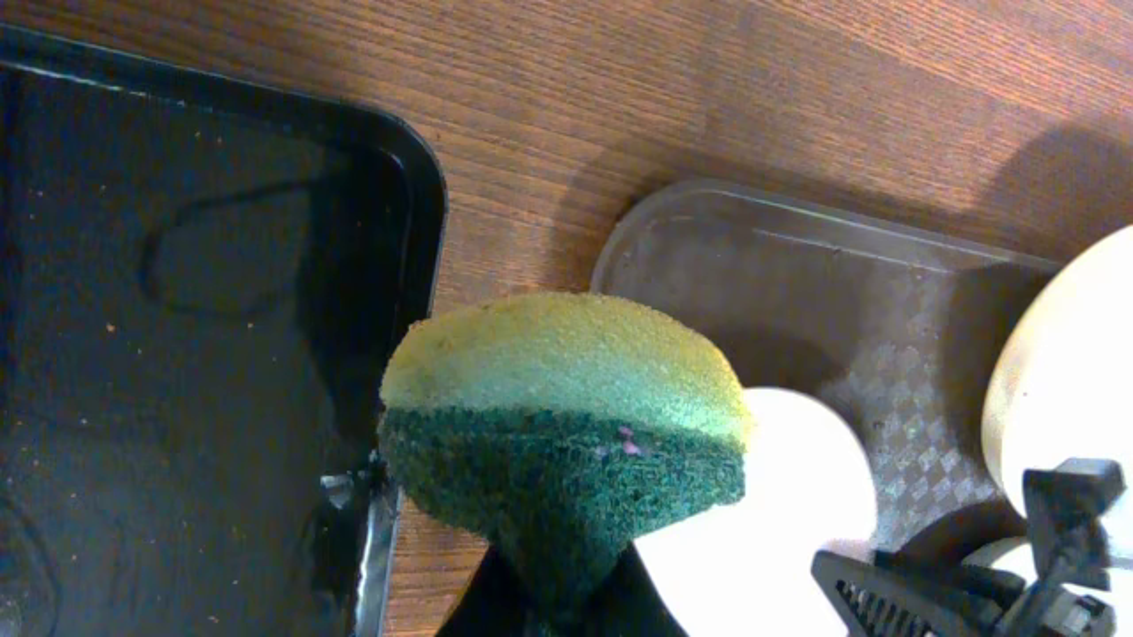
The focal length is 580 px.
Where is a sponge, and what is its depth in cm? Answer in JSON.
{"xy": [563, 430], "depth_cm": 7.4}
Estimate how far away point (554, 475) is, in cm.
7.4
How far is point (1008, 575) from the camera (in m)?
0.25
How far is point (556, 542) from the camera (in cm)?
7.5
